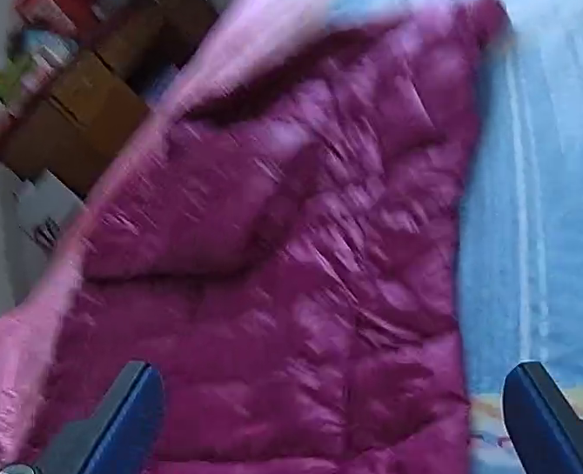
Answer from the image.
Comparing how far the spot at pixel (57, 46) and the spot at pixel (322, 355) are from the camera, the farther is the spot at pixel (57, 46).
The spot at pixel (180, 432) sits 29.9 cm from the camera.
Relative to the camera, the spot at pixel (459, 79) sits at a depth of 31.2 cm.
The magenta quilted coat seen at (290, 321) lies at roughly 29.7 cm from the camera.
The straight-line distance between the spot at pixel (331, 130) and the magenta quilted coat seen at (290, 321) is 14.7 cm.
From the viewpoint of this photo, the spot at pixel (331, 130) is 37.2 cm away.
